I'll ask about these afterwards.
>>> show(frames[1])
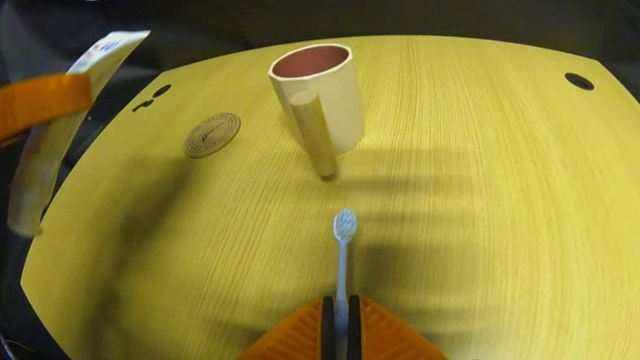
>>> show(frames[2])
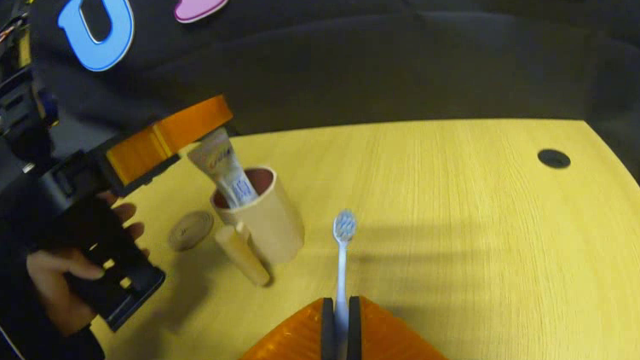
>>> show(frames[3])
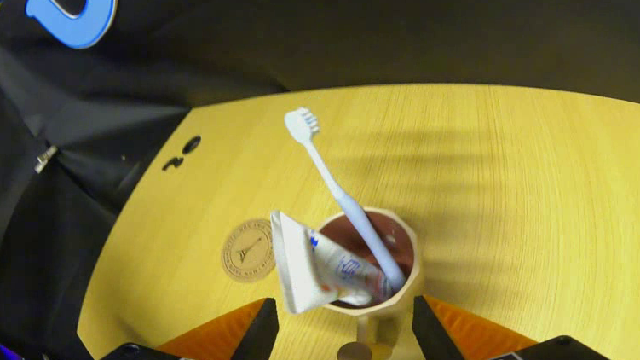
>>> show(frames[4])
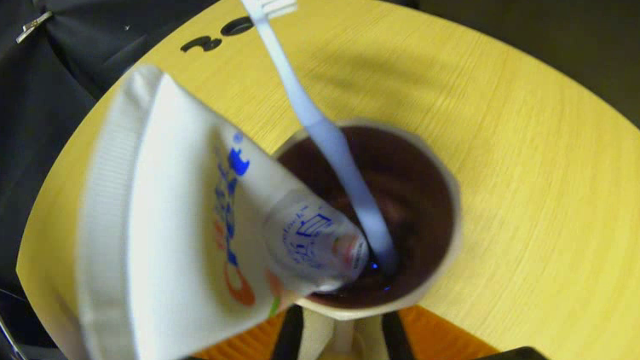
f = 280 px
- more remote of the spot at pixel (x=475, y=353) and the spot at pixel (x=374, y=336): spot at pixel (x=374, y=336)
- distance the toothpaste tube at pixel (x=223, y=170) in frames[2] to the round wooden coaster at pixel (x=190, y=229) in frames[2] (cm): 23.6
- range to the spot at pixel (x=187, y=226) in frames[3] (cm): 39.5
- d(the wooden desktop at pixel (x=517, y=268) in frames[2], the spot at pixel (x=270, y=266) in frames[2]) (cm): 26.5
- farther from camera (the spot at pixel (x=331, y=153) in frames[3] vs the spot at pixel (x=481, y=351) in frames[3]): spot at pixel (x=331, y=153) in frames[3]
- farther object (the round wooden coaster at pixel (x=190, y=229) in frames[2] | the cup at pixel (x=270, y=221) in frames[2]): round wooden coaster
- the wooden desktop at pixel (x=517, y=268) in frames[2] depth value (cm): 20.1
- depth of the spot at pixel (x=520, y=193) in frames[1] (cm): 19.8
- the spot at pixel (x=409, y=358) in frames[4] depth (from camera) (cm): 7.1
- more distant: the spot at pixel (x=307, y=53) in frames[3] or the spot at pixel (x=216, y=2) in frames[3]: spot at pixel (x=307, y=53) in frames[3]
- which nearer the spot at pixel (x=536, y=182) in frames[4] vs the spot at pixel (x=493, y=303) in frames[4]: spot at pixel (x=493, y=303) in frames[4]
